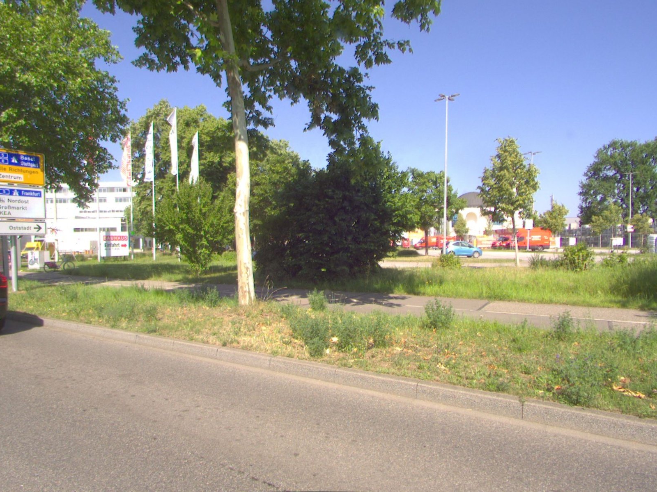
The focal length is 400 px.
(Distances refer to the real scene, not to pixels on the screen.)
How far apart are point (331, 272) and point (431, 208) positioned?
21143 millimetres

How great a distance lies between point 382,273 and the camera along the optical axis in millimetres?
16443

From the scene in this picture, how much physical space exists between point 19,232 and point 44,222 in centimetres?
89

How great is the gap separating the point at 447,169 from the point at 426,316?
26.5 m

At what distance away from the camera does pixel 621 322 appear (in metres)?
8.25

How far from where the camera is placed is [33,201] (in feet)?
47.4

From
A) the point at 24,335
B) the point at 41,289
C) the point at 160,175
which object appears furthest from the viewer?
the point at 160,175

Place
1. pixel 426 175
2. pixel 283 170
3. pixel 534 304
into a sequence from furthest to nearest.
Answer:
pixel 426 175, pixel 283 170, pixel 534 304

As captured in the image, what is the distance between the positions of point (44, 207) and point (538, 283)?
17.2 metres

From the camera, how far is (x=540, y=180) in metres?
19.6

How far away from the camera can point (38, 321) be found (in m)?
8.75

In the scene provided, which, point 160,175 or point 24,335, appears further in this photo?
point 160,175

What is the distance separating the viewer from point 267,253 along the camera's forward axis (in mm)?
16871

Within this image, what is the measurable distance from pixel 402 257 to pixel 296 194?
24.0 meters

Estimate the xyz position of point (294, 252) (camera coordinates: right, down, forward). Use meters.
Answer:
(-1.38, 0.26, 16.34)

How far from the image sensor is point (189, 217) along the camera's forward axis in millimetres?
19286

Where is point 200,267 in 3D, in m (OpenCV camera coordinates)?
(-6.70, 1.06, 20.77)

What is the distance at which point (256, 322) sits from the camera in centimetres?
727

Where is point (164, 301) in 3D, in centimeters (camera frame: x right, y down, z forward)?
(-434, 142, 1046)

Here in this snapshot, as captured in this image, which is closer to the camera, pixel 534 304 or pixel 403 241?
pixel 534 304

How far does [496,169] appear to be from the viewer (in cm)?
1996

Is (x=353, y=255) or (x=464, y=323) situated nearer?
(x=464, y=323)

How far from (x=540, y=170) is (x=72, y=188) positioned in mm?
20748
